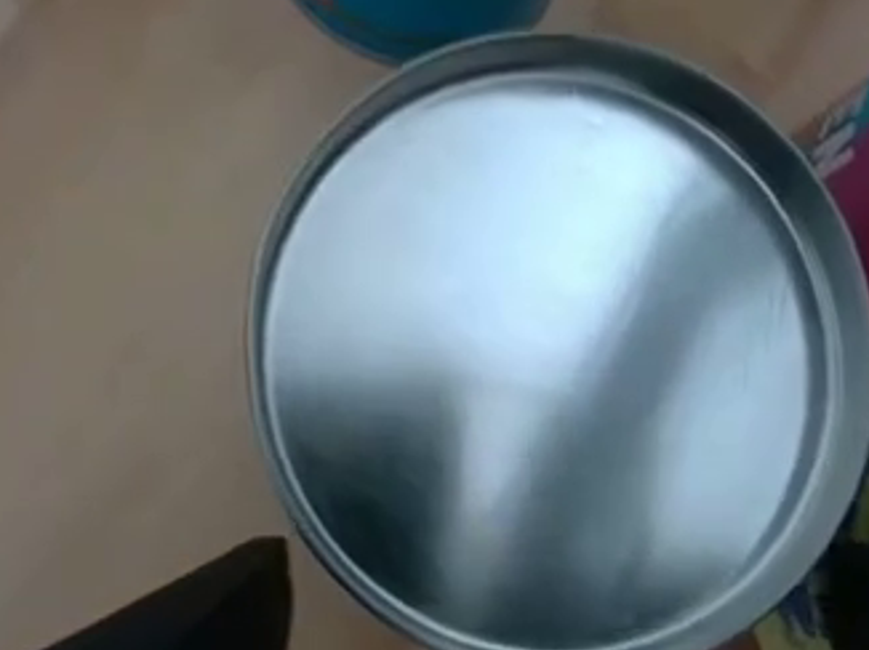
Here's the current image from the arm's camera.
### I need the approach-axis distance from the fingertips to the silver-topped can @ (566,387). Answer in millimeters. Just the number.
8

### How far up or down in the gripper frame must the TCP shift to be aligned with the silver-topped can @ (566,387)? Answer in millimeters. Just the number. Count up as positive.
24

